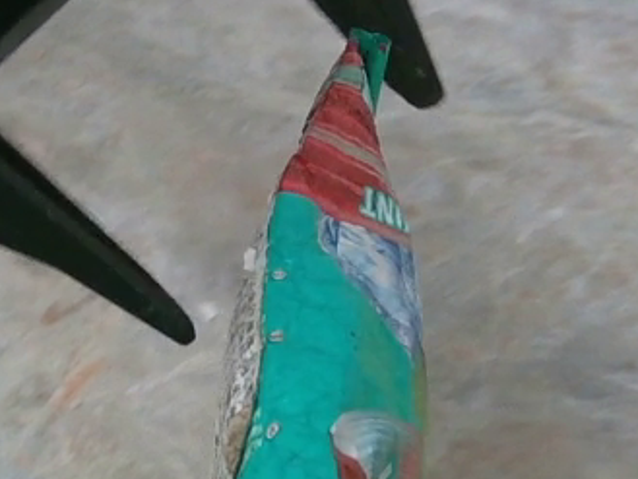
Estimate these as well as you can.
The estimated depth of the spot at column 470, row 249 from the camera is 38 cm.
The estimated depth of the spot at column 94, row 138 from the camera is 45 cm.
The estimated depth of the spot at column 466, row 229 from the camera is 39 cm.
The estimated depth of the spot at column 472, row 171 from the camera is 43 cm.
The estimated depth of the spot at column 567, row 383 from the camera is 33 cm.
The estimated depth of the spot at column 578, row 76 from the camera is 50 cm.
